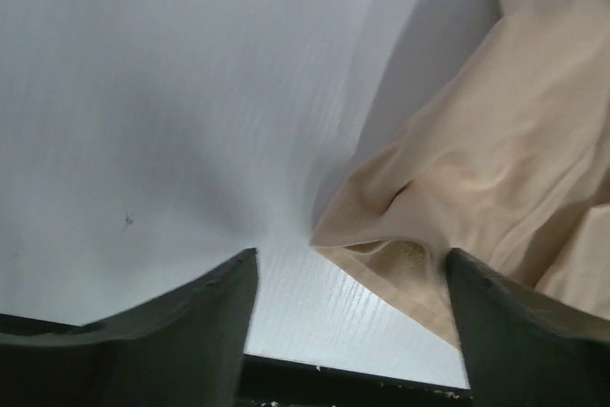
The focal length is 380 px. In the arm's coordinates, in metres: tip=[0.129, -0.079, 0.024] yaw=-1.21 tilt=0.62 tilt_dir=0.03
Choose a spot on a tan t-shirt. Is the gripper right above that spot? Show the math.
Tan t-shirt: at (553, 169)
Going straight down, the gripper lands at: (346, 251)
Offset right in the picture ≈ 0.096 m
Offset up in the picture ≈ 0.030 m
Picture right, in the arm's axes = (cos(yaw), sin(yaw)) = (cos(-1.21), sin(-1.21)) = (0.353, -0.936)
Picture up, in the arm's axes = (-sin(yaw), cos(yaw)) = (0.936, 0.353)
Move = offset right × picture right + offset up × picture up = 0.096 × (0.353, -0.936) + 0.030 × (0.936, 0.353) = (0.062, -0.079) m
Target = tip + move = (0.129, -0.079) + (0.062, -0.079) = (0.191, -0.158) m
Distance to move = √(0.062² + (-0.079)²) = 0.100 m
Lined up (within 0.02 m)? 0.100 ≥ 0.02, so no
